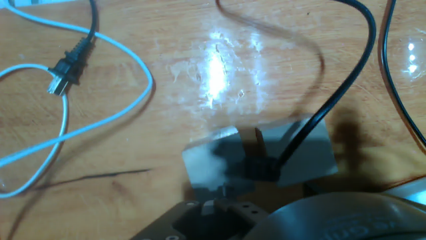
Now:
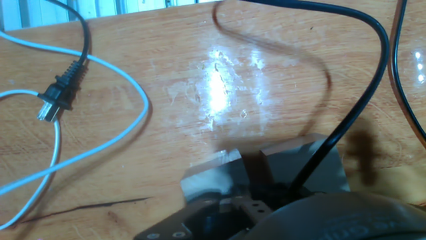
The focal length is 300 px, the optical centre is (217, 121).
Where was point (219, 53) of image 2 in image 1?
[220, 35]
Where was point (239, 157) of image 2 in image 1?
[237, 133]
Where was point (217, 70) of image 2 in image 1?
[218, 51]
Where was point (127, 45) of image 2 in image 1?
[133, 24]
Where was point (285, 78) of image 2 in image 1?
[282, 60]
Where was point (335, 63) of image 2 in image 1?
[329, 48]
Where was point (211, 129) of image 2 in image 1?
[210, 106]
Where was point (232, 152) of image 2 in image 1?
[230, 128]
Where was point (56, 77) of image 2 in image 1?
[66, 52]
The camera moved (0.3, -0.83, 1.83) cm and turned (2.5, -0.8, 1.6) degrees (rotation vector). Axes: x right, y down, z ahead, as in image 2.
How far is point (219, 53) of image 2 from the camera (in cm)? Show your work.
Match in image 1: (220, 35)
Lens distortion: small
With the camera's turn undone = (220, 35) rotated by (-2.5, 0.8, -1.6) degrees = (222, 49)
Shift in y = 49 − 53 = -4 px, too small to triangulate
Depth by eye ≈ 26.9 cm
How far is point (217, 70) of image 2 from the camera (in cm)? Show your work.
Match in image 1: (218, 51)
Lens distortion: small
With the camera's turn undone = (218, 51) rotated by (-2.5, 0.8, -1.6) degrees = (220, 65)
Shift in y = 65 − 70 = -5 px, too small to triangulate
Depth by eye ≈ 26.9 cm
